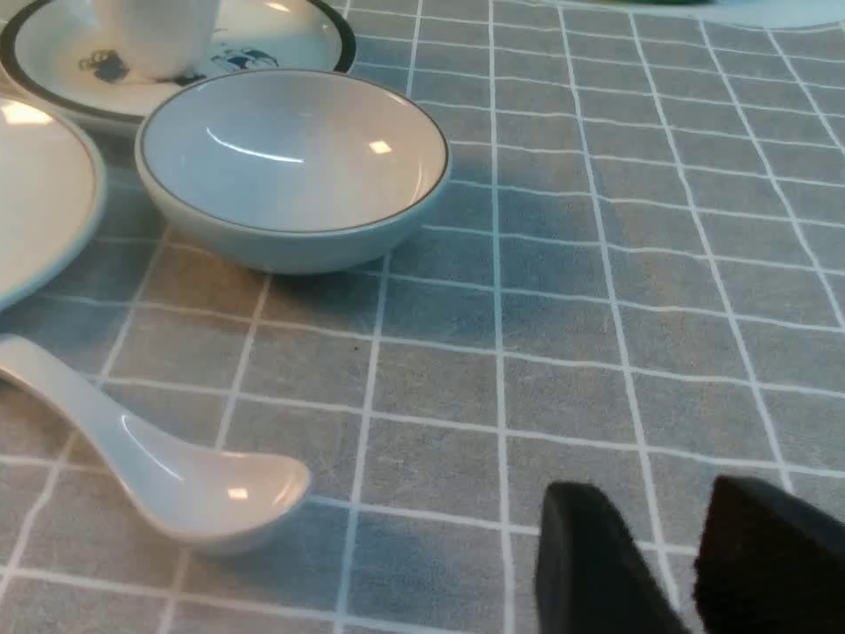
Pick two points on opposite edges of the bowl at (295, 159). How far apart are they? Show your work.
Actual span ≈ 12.2 cm
Edge pixels: (138, 171), (449, 171)
Span in pixels = 449 - 138 = 311 px
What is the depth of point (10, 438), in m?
0.27
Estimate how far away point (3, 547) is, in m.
0.24
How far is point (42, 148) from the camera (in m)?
0.36
